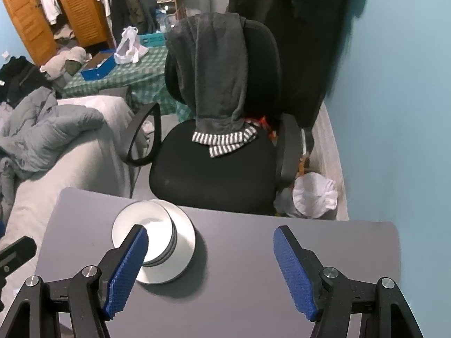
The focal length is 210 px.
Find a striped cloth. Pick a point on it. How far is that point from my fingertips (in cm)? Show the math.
Where the fingertips would meet: pixel (214, 234), depth ≈ 12.9 cm
Striped cloth: pixel (220, 144), depth ≈ 81.5 cm
Forward = object depth - fingertip depth = 81.5 - 12.9 = 68.6 cm
Right of the fingertips ≈ 3.2 cm
Down from the fingertips ≈ -15.3 cm
Straight-line distance = sqrt(forward^2 + right^2 + down^2) = sqrt(68.6^2 + 3.2^2 + (-15.3)^2) = 70.4 cm
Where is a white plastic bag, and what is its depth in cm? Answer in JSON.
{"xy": [130, 50], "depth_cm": 141.0}
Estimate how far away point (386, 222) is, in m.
0.397
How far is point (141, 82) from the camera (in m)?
1.389
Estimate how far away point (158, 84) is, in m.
1.398
